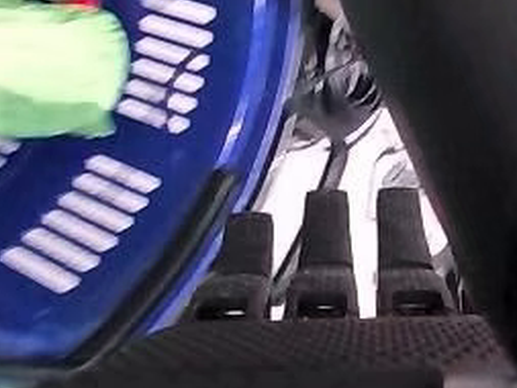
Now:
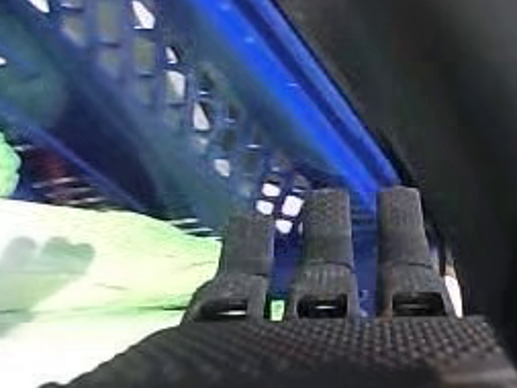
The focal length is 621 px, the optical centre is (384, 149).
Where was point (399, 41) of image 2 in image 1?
on the gripper
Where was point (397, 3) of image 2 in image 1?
on the gripper
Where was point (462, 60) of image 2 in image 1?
on the gripper
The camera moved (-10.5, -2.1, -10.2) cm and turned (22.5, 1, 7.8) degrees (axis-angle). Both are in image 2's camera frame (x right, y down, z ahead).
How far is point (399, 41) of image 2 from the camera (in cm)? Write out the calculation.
Match in image 1: it moves with the camera, so can't triangulate
Depth by eye ≈ 7.0 cm
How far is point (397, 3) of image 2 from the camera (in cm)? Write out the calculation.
Match in image 1: it moves with the camera, so can't triangulate
Depth by eye ≈ 7.0 cm
